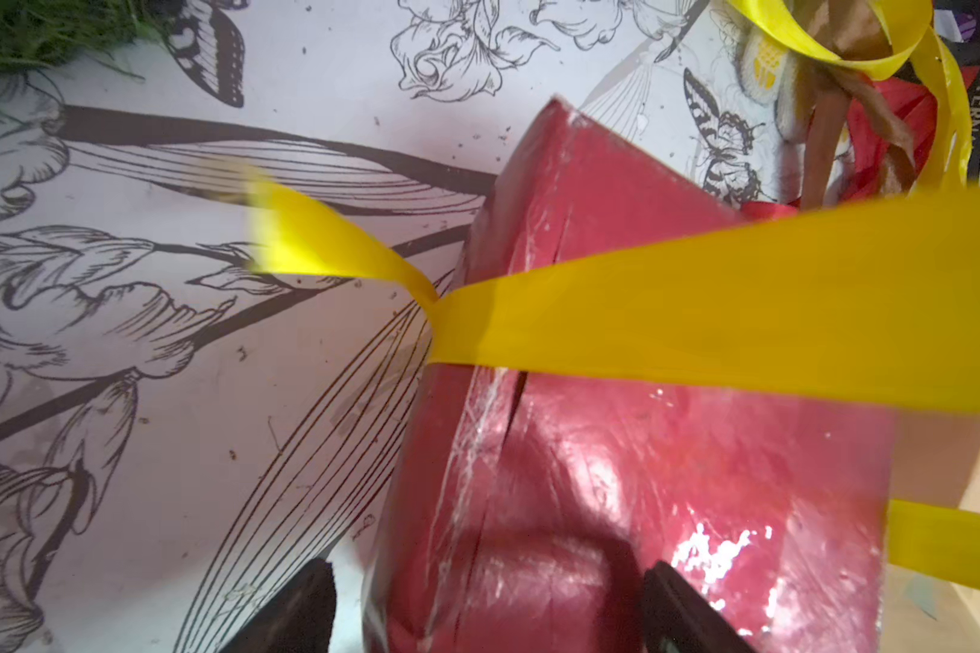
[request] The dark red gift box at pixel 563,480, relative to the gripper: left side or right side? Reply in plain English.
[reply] The side of the gripper that the dark red gift box at pixel 563,480 is on is the right.
